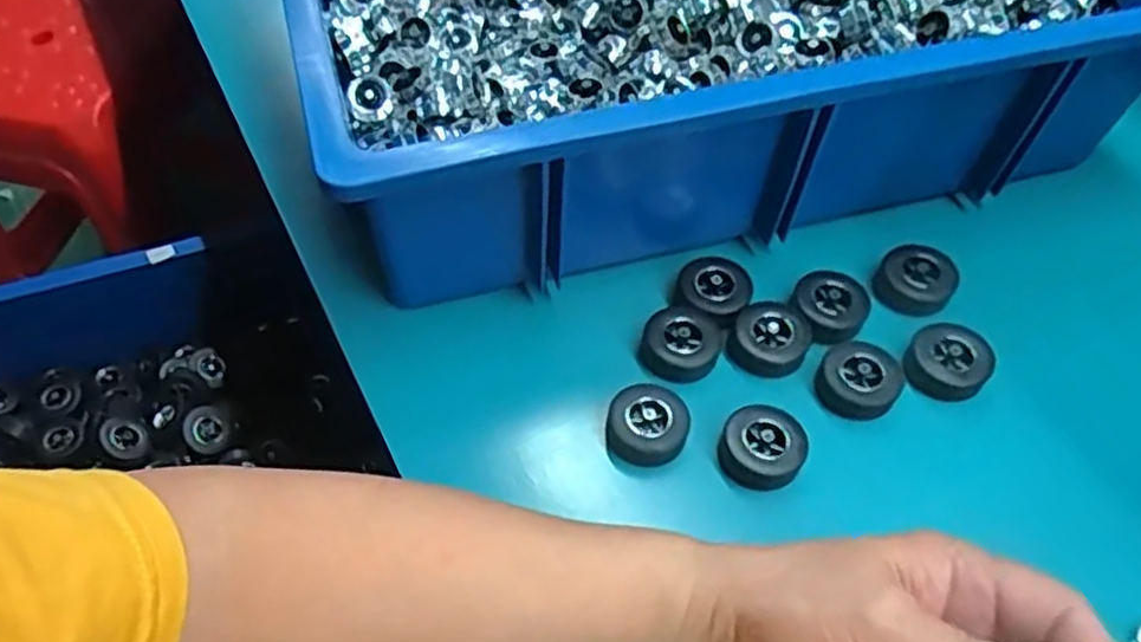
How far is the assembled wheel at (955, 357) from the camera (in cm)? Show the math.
Edge pixels: (902, 362), (996, 362)
Actual span ≈ 4.5 cm
Span in the image = 996 - 902 = 94 px
Focal length ≈ 850 px
Distance = focal length * actual span / span in the image = 850 * 4.5 / 94 = 40.7 cm
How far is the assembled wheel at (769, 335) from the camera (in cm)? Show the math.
Edge pixels: (728, 339), (812, 339)
Actual span ≈ 4.1 cm
Span in the image = 812 - 728 = 84 px
Distance = focal length * actual span / span in the image = 850 * 4.1 / 84 = 41.5 cm
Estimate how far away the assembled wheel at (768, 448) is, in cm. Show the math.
Edge pixels: (717, 447), (808, 447)
Actual span ≈ 4.1 cm
Span in the image = 808 - 717 = 91 px
Distance = focal length * actual span / span in the image = 850 * 4.1 / 91 = 38.3 cm
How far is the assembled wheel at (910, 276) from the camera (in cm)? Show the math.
Edge pixels: (872, 279), (959, 279)
Actual span ≈ 4.4 cm
Span in the image = 959 - 872 = 87 px
Distance = focal length * actual span / span in the image = 850 * 4.4 / 87 = 43.0 cm
